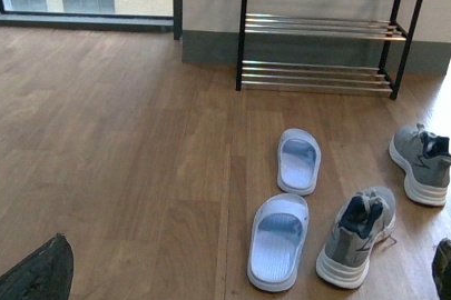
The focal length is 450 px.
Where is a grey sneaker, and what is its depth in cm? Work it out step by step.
Pixel: (363, 223)
Edge pixels: (334, 223), (374, 243)
Size in pixels = √((374 - 334)² + (243 - 223)²) = 45 px
True size ≈ 7.3 cm
Distance = focal length × true size / size in pixels = 450 × 7.3 / 45 = 73.0 cm
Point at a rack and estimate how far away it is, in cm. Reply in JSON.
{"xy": [255, 73], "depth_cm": 151.8}
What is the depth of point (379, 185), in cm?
99.2
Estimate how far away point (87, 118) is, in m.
1.25
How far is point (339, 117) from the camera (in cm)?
127.1
